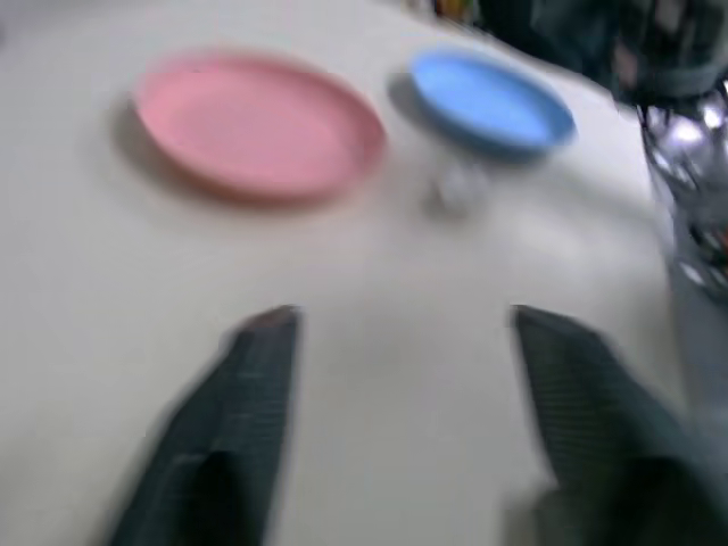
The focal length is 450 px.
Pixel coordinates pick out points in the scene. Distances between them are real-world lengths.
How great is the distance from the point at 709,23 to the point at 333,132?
11.02 inches

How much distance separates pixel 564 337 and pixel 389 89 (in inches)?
18.09

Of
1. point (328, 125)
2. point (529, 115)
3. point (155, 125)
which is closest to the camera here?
point (155, 125)

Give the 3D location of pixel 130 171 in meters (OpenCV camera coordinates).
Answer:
(-0.160, -0.071, 0.302)

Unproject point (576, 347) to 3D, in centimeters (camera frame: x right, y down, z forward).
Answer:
(3.7, 1.3, 7.7)

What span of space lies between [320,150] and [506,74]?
0.330 m

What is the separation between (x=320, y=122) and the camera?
401 millimetres

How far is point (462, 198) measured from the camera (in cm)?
35.8

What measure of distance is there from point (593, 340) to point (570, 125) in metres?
0.485

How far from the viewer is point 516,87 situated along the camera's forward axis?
1.825ft

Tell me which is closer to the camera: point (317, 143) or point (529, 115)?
point (317, 143)

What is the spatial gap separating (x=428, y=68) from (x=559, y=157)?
7.01 inches

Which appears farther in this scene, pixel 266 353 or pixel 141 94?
pixel 141 94

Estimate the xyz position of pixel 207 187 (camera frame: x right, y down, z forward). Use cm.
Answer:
(-10.6, -6.0, 30.1)

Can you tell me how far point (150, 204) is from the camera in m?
0.287

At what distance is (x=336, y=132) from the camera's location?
1.294 ft

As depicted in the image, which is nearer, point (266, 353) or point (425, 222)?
point (266, 353)

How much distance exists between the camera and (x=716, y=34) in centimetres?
29.8

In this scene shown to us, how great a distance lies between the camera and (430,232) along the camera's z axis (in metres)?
0.338

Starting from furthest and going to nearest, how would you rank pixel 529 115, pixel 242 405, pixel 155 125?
pixel 529 115, pixel 155 125, pixel 242 405

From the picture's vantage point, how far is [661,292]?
14.51 inches

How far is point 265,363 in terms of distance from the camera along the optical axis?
7.3 centimetres

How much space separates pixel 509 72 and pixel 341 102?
280mm
